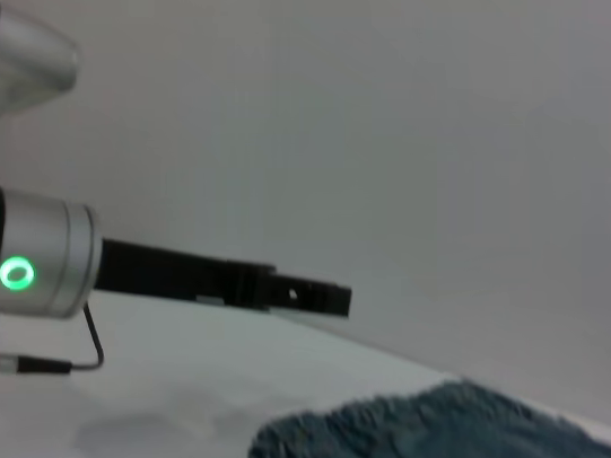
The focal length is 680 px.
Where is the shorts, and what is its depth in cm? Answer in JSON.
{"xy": [446, 442], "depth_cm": 39.9}
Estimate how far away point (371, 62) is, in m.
0.566
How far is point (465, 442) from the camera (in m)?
0.401
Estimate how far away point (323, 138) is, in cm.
61.0
